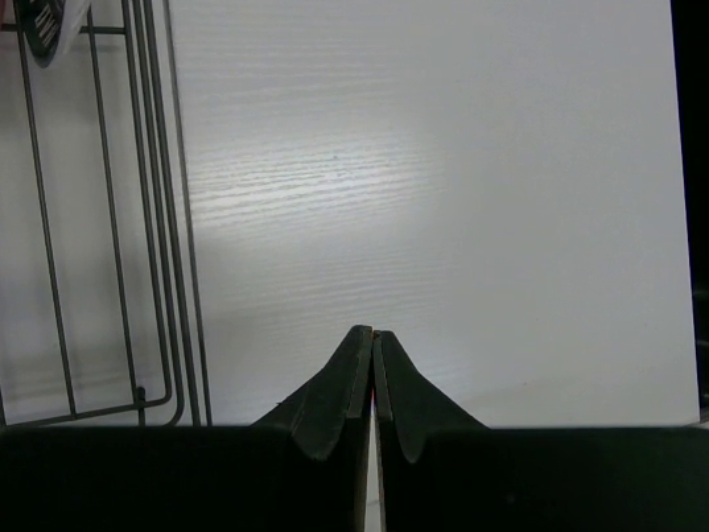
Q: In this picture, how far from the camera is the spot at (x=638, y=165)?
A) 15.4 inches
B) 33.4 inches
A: A
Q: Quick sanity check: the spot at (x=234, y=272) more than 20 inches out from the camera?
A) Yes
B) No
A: B
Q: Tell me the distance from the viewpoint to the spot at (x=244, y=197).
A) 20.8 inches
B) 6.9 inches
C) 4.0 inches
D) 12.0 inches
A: D
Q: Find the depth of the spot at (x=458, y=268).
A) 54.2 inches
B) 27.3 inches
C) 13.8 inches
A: C
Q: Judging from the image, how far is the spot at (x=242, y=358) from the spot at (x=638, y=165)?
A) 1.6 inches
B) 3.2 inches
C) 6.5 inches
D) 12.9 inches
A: D
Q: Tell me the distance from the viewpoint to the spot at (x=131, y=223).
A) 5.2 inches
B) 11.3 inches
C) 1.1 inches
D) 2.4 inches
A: B
